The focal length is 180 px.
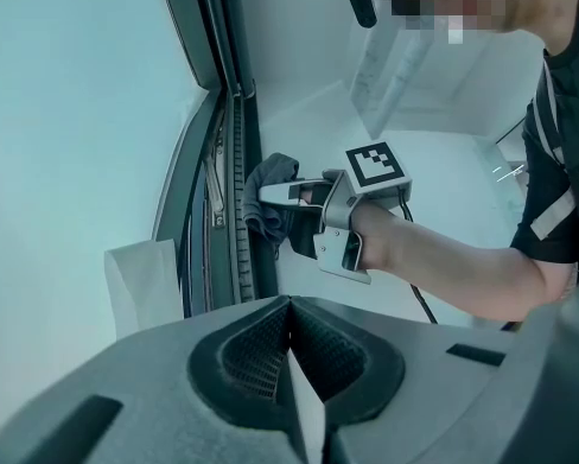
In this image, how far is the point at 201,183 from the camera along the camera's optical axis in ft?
0.942

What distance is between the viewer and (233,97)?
12.20 inches

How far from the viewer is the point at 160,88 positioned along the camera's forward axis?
0.647 ft

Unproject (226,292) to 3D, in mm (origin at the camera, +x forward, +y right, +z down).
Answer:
(246, -90, 88)

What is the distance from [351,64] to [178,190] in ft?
1.860

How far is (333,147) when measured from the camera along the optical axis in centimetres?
35.1

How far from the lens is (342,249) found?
0.191m

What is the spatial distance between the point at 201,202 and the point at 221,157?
0.091 metres

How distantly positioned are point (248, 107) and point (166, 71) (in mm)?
194

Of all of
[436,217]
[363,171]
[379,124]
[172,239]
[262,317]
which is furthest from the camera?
[436,217]

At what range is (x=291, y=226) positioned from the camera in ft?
0.828

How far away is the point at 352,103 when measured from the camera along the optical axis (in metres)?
0.386

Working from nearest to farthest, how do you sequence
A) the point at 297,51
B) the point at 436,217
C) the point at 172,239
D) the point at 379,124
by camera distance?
the point at 172,239, the point at 297,51, the point at 379,124, the point at 436,217

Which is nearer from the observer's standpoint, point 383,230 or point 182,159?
point 383,230

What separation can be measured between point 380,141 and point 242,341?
0.227 meters

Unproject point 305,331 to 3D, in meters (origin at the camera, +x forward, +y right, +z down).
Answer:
(0.095, 0.009, 0.056)

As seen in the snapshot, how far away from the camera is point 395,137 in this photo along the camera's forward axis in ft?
4.982

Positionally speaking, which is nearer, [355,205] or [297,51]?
[355,205]

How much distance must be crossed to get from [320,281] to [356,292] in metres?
0.062

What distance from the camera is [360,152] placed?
182 mm

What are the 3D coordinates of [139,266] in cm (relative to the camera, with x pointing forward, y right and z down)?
(17.6, -17.6, 4.5)

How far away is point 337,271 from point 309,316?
11.1 cm

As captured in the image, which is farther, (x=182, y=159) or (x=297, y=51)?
(x=297, y=51)
